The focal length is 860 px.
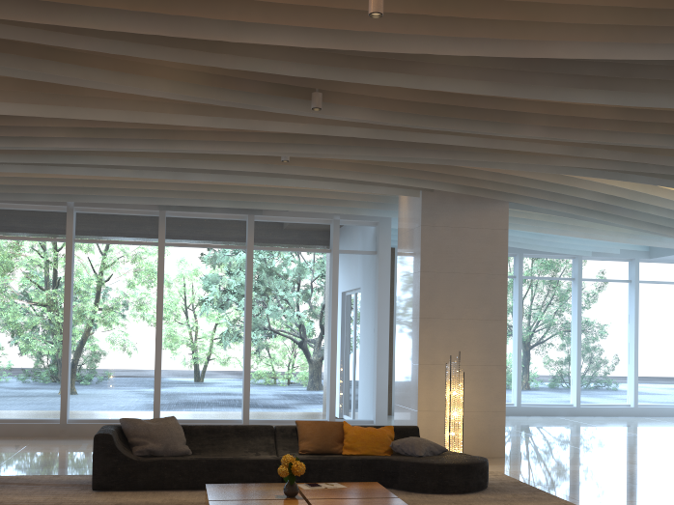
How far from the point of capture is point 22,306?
13.1 metres

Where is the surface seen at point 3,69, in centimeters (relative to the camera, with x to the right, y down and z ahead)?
(-252, -138, 659)

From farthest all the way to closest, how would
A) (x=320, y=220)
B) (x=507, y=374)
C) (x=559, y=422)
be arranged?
(x=507, y=374)
(x=559, y=422)
(x=320, y=220)

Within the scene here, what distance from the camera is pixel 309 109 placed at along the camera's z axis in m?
7.42

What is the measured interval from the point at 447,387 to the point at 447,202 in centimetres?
267

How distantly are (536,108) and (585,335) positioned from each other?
1203 centimetres

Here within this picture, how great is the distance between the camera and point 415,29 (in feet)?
18.8

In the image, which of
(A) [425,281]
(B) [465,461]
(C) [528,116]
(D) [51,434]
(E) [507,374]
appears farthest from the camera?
(E) [507,374]

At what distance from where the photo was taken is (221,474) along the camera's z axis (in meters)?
8.52

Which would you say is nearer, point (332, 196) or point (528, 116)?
point (528, 116)

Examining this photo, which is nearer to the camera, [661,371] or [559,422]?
[559,422]

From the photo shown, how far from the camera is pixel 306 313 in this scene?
45.6ft

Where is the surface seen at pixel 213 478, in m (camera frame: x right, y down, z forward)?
(-1.24, 2.27, 8.51)

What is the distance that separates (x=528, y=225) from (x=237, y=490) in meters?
8.94

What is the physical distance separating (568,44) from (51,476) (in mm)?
6860

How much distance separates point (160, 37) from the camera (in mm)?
6088

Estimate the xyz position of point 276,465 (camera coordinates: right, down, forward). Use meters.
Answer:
(-0.62, 2.18, 8.64)

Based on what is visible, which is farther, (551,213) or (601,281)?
(601,281)

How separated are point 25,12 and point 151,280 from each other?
27.3 feet

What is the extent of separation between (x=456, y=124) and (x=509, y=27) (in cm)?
212

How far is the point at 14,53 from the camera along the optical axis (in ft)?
20.8

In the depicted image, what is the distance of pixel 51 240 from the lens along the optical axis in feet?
43.3

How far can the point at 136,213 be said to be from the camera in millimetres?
13473
